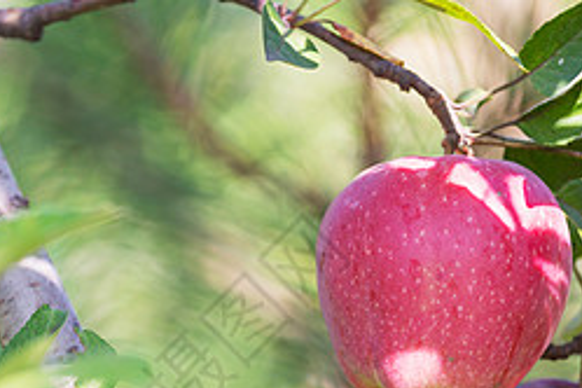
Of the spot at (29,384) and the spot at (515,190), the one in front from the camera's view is the spot at (29,384).
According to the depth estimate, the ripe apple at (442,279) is 59cm from the camera.
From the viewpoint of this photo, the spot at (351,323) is 61cm away.
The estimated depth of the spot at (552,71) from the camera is 56cm.
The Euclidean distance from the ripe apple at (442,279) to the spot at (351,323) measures 4cm.
